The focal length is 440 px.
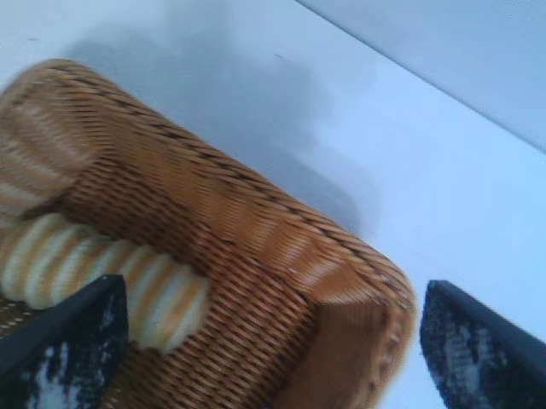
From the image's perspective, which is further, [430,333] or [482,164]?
[482,164]

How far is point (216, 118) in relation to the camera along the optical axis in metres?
0.334

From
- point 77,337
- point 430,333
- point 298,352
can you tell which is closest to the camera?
point 77,337

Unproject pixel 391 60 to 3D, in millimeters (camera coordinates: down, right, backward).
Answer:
(-101, 87, -332)

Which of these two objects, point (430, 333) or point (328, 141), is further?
point (328, 141)

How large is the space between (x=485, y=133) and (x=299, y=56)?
0.148 metres

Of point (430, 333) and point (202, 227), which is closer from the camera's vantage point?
point (430, 333)

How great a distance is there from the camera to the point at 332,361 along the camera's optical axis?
0.264 metres

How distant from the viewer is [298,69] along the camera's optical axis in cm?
33.7

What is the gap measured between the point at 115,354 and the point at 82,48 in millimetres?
314

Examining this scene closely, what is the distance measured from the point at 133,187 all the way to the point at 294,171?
0.115 m

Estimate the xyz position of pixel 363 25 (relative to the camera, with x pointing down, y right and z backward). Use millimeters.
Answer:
(-129, 67, -333)

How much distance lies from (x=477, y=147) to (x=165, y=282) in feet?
0.769

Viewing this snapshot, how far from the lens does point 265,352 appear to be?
0.937 ft

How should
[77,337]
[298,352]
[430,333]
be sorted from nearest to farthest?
[77,337], [430,333], [298,352]

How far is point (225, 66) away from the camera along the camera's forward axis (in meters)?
0.343

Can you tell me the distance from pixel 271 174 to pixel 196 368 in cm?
14.1

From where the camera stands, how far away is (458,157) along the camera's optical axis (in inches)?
12.41

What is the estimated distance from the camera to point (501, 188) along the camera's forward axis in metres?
0.309

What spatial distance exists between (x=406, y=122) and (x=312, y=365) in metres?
0.182

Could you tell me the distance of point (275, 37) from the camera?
344 millimetres

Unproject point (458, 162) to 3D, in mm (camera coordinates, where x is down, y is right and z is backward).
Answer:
(-23, 131, -315)

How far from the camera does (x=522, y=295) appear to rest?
0.295 m
